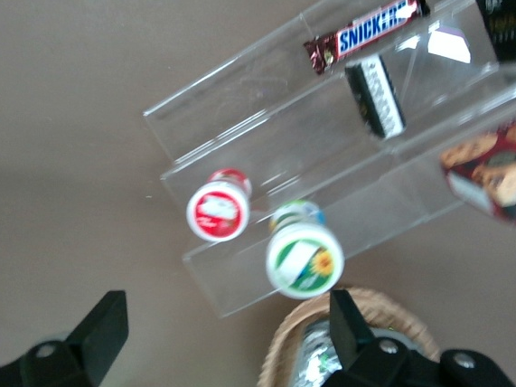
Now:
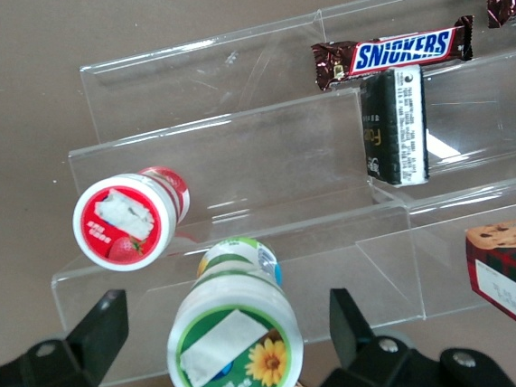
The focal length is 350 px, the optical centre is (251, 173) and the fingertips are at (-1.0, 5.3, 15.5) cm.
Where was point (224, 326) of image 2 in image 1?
[295, 250]
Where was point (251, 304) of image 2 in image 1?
[306, 235]
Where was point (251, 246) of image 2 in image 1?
[299, 204]
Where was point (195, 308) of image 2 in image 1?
[277, 246]
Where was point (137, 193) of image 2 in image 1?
[221, 193]
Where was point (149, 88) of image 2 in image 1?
[193, 111]
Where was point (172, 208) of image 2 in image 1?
[244, 195]
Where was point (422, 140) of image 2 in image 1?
[394, 102]
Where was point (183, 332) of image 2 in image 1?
[274, 259]
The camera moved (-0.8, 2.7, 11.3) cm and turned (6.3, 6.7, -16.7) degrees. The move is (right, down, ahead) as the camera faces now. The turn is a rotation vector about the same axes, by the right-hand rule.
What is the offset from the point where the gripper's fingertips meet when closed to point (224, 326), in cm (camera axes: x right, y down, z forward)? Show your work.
Same point in image 1: (295, 250)
Lens distortion: small
Without the rotation = (295, 250) rotated by (-6.3, -6.7, 16.7) degrees = (225, 294)
Disparity in y = 294 - 326 = -32 px
Pixels from centre = 294 - 173 = 121 px
Depth = (focal length * move down - pixels from centre * move ahead) / disparity = (350 * 2.7 - 121 * 11.3) / (-32) = (945 - 1367.3) / (-32) = -422.3 / (-32) = 13.2 cm
Right of the camera = (x - centre x) * depth / focal length = (224 - 251) * 13.2 / 350 = -1.0 cm
Down from the camera = (y - centre y) * depth / focal length = (326 - 173) * 13.2 / 350 = 5.8 cm
From the fingertips = (right, down, depth) - fingertips = (-1.0, 5.8, 13.2) - (-1.0, 5.3, 15.5) = (0.0, 0.5, -2.3) cm
Between the fingers? yes
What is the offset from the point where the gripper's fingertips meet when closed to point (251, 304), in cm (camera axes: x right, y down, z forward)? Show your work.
Same point in image 1: (306, 235)
Lens distortion: small
Without the rotation = (306, 235) rotated by (-6.3, -6.7, 16.7) degrees = (240, 282)
Disparity in y = 282 - 304 = -22 px
Pixels from centre = 282 - 173 = 109 px
Depth = (focal length * move down - pixels from centre * move ahead) / disparity = (350 * 2.7 - 109 * 11.3) / (-22) = (945 - 1231.7) / (-22) = -286.7 / (-22) = 13.0 cm
Right of the camera = (x - centre x) * depth / focal length = (251 - 251) * 13.0 / 350 = 0.0 cm
Down from the camera = (y - centre y) * depth / focal length = (304 - 173) * 13.0 / 350 = 4.9 cm
From the fingertips = (right, down, depth) - fingertips = (0.0, 4.9, 13.0) - (-1.0, 5.3, 15.5) = (1.0, -0.4, -2.5) cm
Between the fingers? yes
